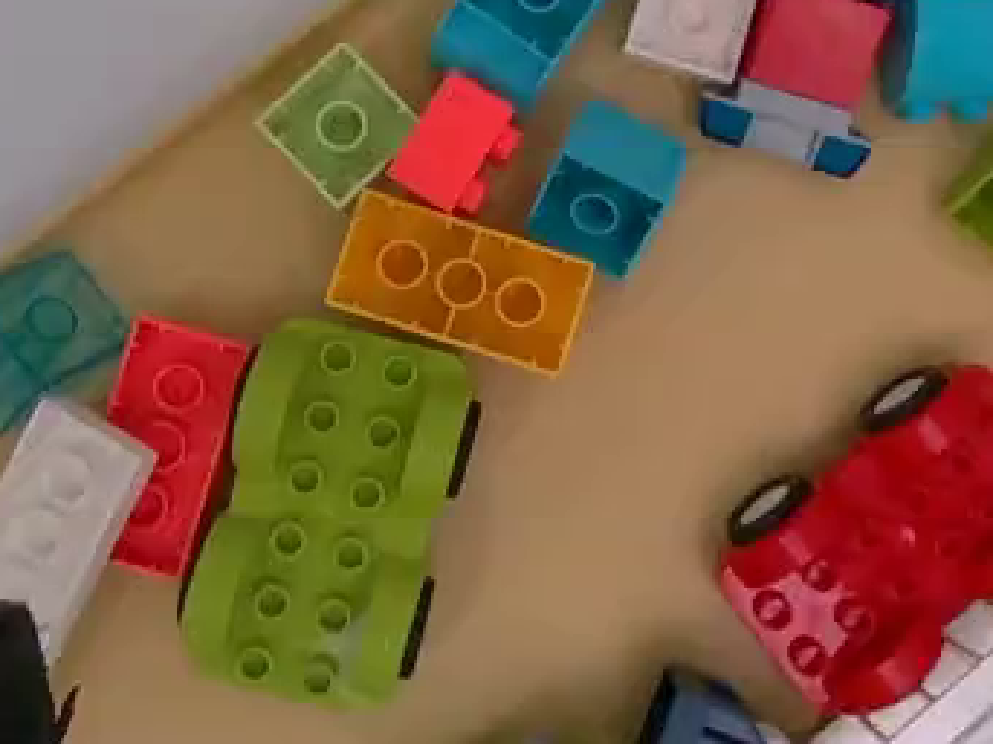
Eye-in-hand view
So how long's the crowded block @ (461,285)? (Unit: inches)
Roughly 2.6 inches.
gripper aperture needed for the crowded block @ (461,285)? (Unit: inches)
roughly 1.3 inches
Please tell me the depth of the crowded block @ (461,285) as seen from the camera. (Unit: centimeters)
Maybe 29.9 centimeters.
